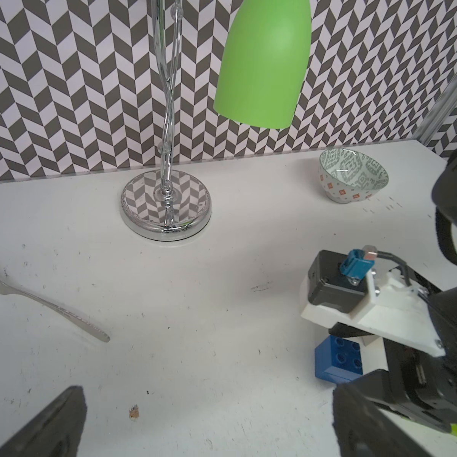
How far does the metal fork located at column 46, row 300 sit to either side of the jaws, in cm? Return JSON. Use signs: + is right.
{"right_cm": -17.2}
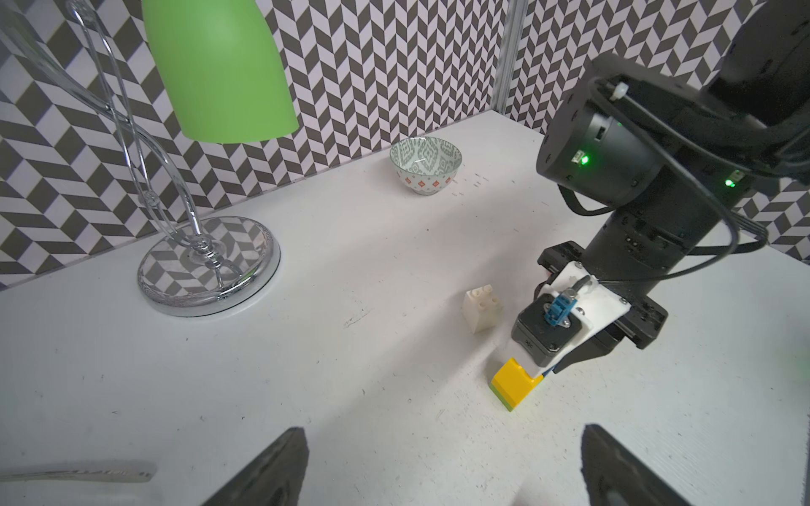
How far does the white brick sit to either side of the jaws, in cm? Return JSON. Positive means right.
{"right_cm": 5.9}
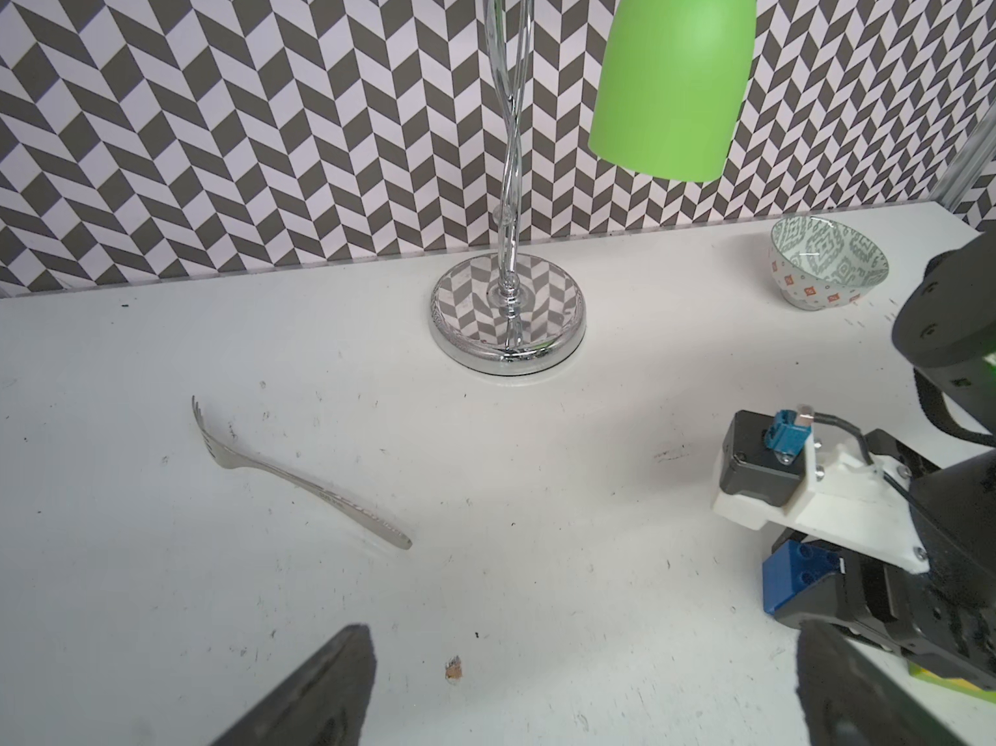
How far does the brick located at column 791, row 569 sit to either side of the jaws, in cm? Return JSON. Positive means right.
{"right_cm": 13.9}
